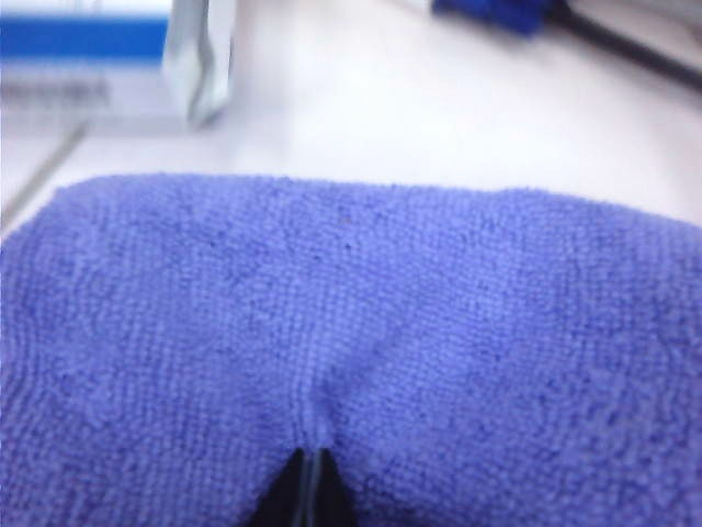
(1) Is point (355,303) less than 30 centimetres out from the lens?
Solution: Yes.
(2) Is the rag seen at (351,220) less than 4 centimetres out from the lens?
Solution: No.
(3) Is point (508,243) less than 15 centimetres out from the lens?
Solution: Yes.
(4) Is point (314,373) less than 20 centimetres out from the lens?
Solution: Yes.
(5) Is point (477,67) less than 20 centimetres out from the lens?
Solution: Yes.
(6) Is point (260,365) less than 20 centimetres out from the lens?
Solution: Yes.
